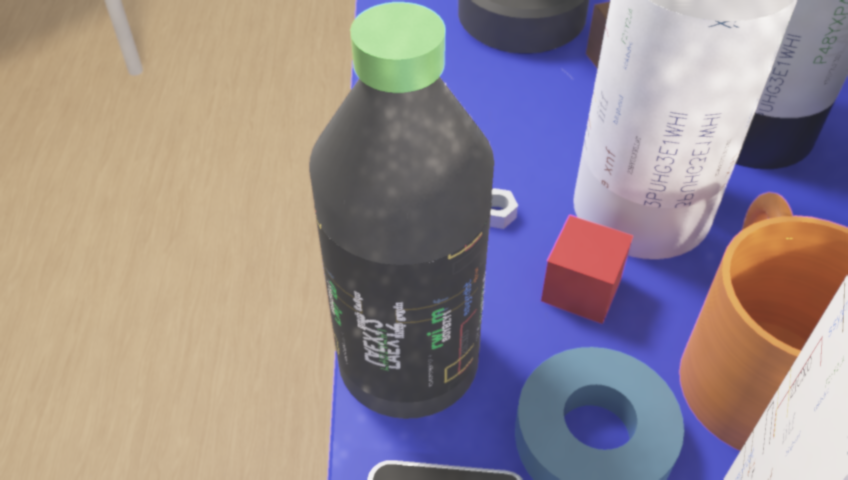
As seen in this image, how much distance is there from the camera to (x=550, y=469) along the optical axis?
0.358 m

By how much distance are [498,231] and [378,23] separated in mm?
212

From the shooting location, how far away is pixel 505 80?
0.551 m

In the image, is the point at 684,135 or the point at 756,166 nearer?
the point at 684,135

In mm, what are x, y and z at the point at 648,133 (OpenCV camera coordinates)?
(103, -49, 393)

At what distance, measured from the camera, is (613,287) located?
0.413 meters

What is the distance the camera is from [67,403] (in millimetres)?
1211

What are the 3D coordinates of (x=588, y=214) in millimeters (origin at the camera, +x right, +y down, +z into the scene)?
(88, -14, 460)

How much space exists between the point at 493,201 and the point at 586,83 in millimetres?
126

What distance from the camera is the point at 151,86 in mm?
1662

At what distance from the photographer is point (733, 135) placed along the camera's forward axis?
1.300 ft

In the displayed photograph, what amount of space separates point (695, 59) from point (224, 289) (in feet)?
3.556

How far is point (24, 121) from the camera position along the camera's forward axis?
159.7cm

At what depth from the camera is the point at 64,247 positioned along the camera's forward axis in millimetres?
1398

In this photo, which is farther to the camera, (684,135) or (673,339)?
(673,339)

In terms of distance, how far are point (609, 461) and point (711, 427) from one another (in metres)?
0.059

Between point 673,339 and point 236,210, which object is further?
point 236,210

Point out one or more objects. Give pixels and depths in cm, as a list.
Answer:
- nut (505, 203): 47.5 cm
